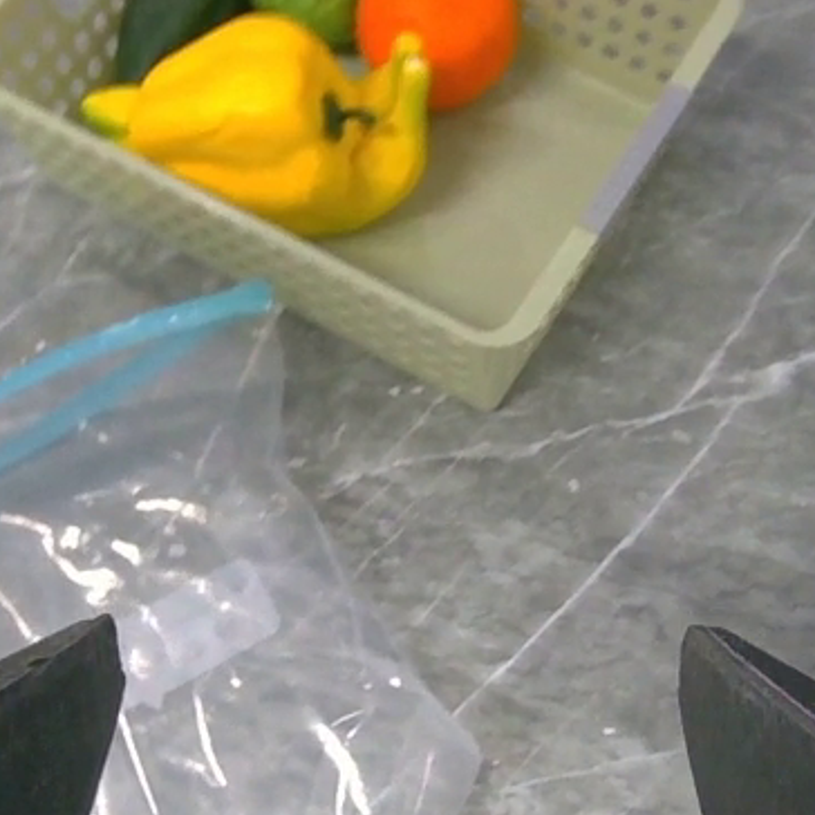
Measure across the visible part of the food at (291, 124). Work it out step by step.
Actual size ≈ 15.9 cm
Endpoints: (93, 92), (426, 147)
Size in pixels = √((426 − 93)² + (147 − 92)²) = 338 px
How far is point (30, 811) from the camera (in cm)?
11.7
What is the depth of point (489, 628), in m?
0.416
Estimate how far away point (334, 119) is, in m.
0.406
